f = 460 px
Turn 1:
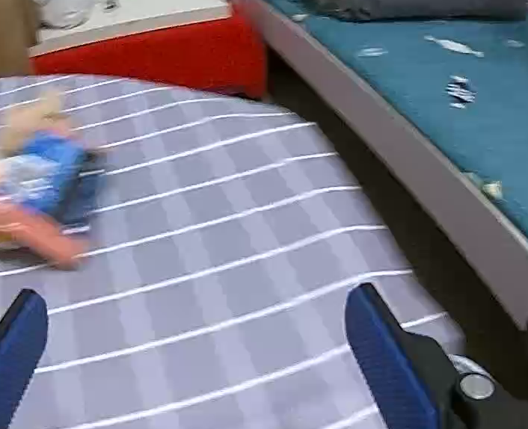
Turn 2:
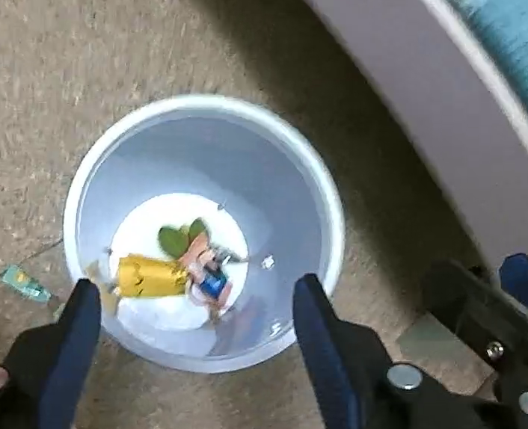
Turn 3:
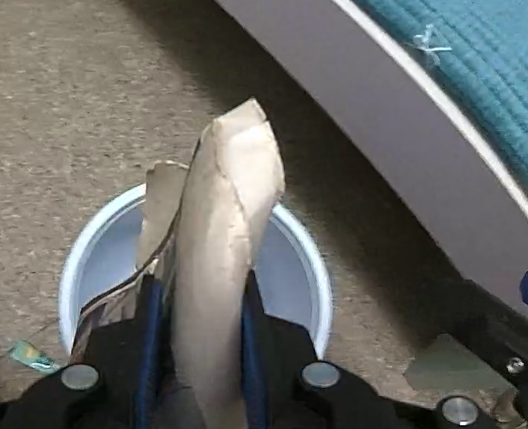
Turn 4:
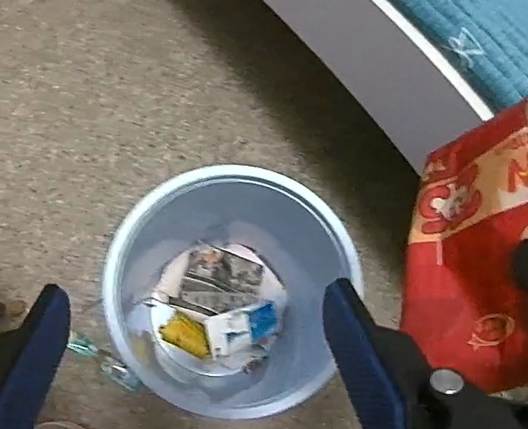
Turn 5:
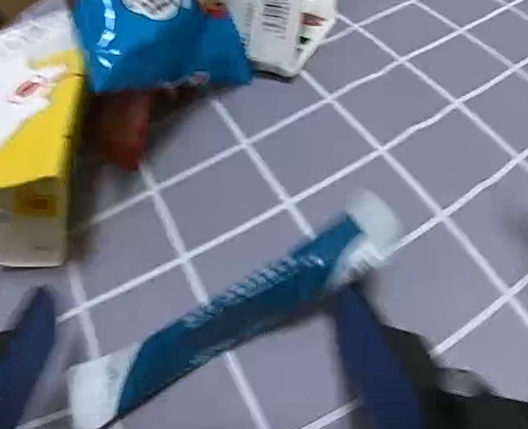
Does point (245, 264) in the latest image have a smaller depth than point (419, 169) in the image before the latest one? Yes.
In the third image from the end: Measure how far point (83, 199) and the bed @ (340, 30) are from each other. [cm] Approximately 46.9 centimetres.
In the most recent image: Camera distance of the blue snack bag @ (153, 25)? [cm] Approximately 13.5 centimetres.
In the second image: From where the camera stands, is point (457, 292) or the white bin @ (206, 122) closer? Point (457, 292).
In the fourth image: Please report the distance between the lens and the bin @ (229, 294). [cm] Approximately 63.8 centimetres.
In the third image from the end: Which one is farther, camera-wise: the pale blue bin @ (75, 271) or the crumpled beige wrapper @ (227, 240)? The pale blue bin.
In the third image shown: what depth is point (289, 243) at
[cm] Approximately 45.7 centimetres.
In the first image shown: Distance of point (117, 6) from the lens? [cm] Approximately 146.0 centimetres.
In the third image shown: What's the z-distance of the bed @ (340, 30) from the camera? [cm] Approximately 39.1 centimetres.
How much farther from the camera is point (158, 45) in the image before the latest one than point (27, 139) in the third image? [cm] 12.1 centimetres.
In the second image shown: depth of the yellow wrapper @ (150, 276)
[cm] Approximately 58.1 centimetres.
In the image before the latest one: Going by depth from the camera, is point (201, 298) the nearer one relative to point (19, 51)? Yes.
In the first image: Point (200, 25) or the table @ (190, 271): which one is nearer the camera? The table @ (190, 271).
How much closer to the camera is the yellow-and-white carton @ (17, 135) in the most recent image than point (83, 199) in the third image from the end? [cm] 54.5 centimetres.
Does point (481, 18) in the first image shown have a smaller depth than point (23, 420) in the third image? No.
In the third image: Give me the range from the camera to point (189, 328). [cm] Approximately 9.7 centimetres.
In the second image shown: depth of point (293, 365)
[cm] Approximately 66.0 centimetres.
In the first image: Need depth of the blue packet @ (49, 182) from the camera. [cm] Approximately 23.2 centimetres.
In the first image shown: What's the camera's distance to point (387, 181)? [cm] Approximately 137.0 centimetres.
